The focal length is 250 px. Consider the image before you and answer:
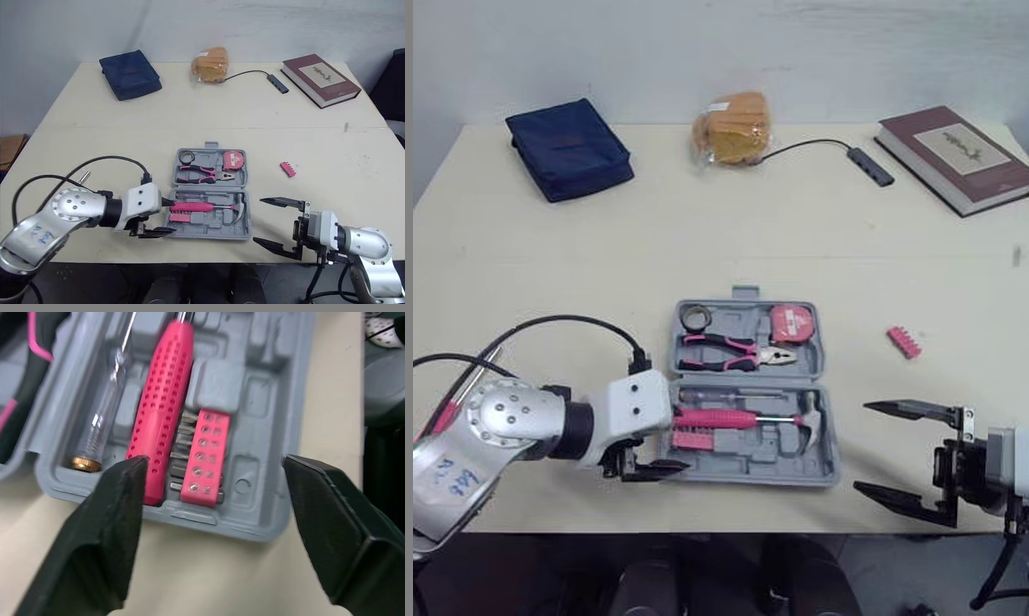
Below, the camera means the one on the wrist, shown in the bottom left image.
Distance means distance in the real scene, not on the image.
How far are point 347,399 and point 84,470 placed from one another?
164 millimetres

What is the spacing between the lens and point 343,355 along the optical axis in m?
0.17

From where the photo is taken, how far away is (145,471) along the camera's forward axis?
0.10m

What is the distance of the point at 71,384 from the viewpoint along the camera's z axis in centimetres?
12.0

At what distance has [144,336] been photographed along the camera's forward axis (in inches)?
5.50

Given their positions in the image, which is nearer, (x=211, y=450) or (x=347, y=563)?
(x=347, y=563)

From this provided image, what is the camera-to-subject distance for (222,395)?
0.420ft

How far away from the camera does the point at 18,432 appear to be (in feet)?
0.40

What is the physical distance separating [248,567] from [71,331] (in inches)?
6.06

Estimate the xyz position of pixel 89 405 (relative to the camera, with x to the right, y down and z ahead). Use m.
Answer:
(-0.060, -0.031, 0.133)

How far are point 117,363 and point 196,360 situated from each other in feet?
0.15

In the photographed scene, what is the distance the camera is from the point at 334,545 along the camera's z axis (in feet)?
0.21

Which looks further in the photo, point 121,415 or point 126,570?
point 121,415

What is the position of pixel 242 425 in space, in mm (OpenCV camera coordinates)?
(23, -21, 140)

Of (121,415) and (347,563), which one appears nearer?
(347,563)

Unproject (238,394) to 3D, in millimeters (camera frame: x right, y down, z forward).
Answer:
(19, -36, 129)

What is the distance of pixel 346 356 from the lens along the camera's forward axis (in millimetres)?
170

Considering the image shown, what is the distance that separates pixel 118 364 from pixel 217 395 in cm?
6.1

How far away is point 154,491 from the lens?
11.7 cm

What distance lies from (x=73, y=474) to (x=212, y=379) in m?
0.08

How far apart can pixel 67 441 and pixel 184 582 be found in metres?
0.09
